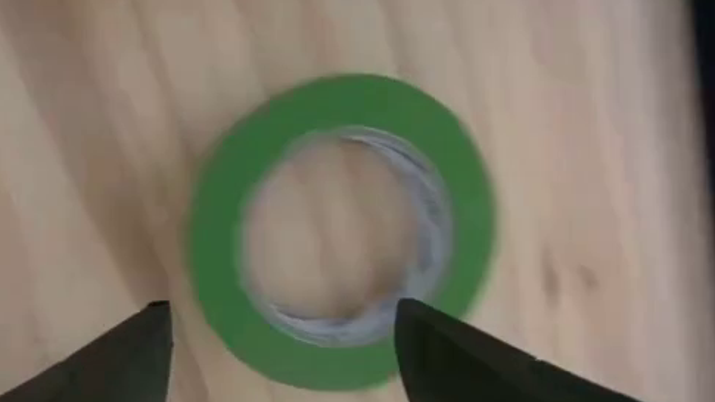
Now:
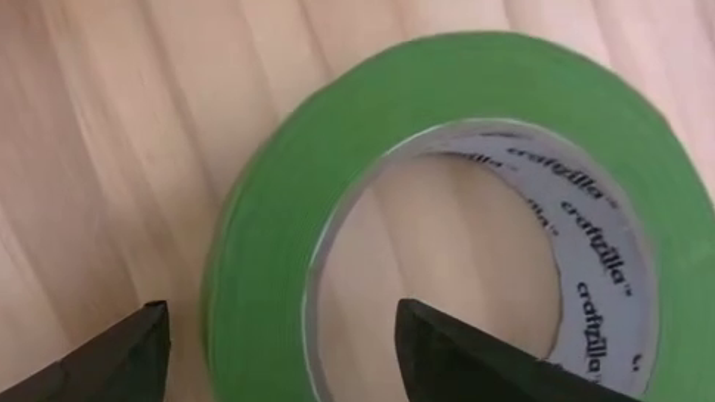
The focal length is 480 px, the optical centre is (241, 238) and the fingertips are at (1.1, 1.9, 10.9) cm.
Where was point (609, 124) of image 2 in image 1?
[431, 131]
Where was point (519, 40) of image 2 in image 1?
[386, 81]
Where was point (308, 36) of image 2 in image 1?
[251, 51]
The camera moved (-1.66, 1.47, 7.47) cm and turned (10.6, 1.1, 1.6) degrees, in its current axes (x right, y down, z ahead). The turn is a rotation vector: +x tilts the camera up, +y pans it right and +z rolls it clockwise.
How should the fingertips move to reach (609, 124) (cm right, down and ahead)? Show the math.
In image 1: (431, 131)
Lens distortion: small
Corrected for the turn = (431, 131) rotated by (-10.6, -1.1, -1.6) degrees = (414, 217)
Parallax in x = 414 - 609 = -195 px
Pixels from centre = 414 - 241 = 173 px
Depth = (focal length * move right - pixels from centre * move ahead) / parallax = (480 * (-1.66) - 173 * 7.47) / (-195) = (-796.8 - 1292.31) / (-195) = -2089.11 / (-195) = 10.7 cm
Right of the camera = (x - centre x) * depth / focal length = (609 - 241) * 10.7 / 480 = 8.2 cm
Down from the camera = (y - centre y) * depth / focal length = (124 - 238) * 10.7 / 480 = -2.5 cm
From the fingertips = (right, down, depth) - fingertips = (8.2, -2.5, 10.7) - (1.1, 1.9, 10.9) = (7.1, -4.4, -0.2) cm
Would the fingertips close on that exact spot? no
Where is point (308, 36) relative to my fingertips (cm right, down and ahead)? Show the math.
In image 1: (251, 51)
Lens distortion: small
Corrected for the turn = (251, 51) rotated by (-10.6, -1.1, -1.6) degrees = (238, 147)
Parallax in y = 147 - 36 = 111 px
Pixels from centre = 147 - 238 = -91 px
Depth = (focal length * move down - pixels from centre * move ahead) / parallax = (480 * 1.47 - (-91) * 7.47) / 111 = (705.6 - (-679.77)) / 111 = 1385.37 / 111 = 12.5 cm
Right of the camera = (x - centre x) * depth / focal length = (308 - 241) * 12.5 / 480 = 1.7 cm
Down from the camera = (y - centre y) * depth / focal length = (36 - 238) * 12.5 / 480 = -5.3 cm
From the fingertips = (right, down, depth) - fingertips = (1.7, -5.3, 12.5) - (1.1, 1.9, 10.9) = (0.6, -7.2, 1.6) cm
Would the fingertips close on that exact spot? no
